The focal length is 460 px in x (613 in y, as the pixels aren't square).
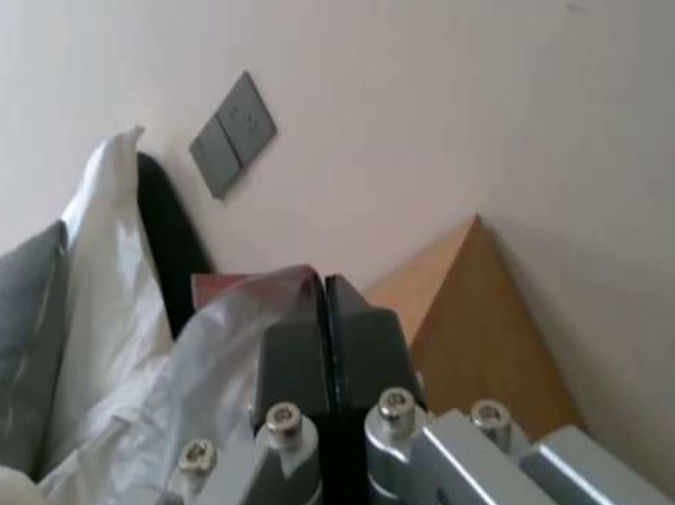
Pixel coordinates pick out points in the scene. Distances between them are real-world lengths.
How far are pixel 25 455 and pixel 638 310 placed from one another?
0.834 metres

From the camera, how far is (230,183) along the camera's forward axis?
0.807 m

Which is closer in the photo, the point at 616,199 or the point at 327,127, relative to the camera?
the point at 616,199

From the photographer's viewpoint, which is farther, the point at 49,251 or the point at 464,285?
the point at 49,251

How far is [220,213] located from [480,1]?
0.510 m

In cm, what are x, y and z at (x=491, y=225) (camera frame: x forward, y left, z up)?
(62.5, -20.2, 2.8)

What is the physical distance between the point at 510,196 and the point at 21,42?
3.423 feet

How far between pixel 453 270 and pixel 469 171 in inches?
6.16

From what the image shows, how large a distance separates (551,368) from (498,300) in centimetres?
12.9

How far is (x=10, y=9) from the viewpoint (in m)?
0.947

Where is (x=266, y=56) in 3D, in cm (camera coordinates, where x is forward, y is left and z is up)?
(70.8, 11.2, 23.1)

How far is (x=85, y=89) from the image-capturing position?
2.992 feet

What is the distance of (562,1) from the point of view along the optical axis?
51.9cm

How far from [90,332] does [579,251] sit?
2.398 ft

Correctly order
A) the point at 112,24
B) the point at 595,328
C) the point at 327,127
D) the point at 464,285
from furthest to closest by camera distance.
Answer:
the point at 112,24
the point at 327,127
the point at 595,328
the point at 464,285

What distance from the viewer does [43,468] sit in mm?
680

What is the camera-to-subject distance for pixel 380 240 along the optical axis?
0.706 metres

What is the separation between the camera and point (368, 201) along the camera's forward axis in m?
0.696

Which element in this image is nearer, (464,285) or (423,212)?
(464,285)

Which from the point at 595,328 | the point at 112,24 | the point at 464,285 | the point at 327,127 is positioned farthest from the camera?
the point at 112,24

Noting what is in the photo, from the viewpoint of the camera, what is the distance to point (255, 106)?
742mm

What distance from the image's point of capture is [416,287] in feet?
1.713

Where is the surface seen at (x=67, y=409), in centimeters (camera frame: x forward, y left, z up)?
(71.1, 43.7, -19.1)
